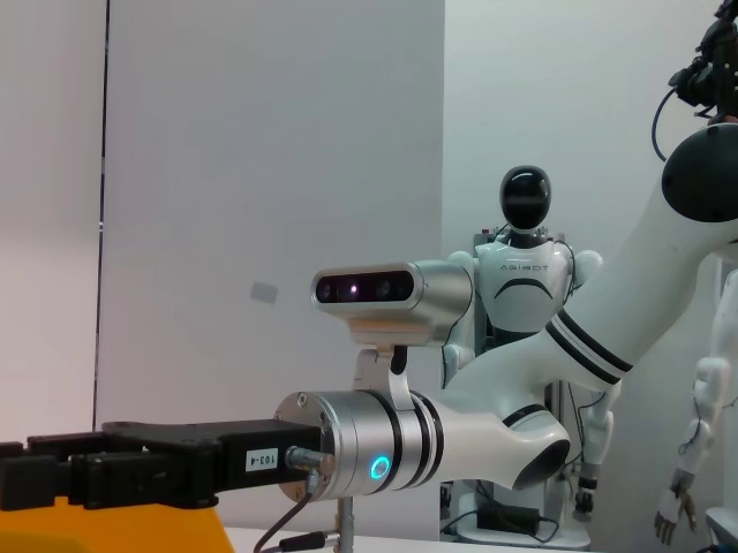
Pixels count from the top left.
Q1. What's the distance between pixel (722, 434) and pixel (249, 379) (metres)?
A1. 2.352 m

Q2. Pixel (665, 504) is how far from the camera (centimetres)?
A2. 226.2 cm

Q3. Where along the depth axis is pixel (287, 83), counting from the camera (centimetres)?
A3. 81.9 cm

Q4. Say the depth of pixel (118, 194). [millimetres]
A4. 834 mm

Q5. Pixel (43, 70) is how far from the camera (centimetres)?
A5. 73.3 cm

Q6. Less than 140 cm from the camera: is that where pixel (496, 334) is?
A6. No

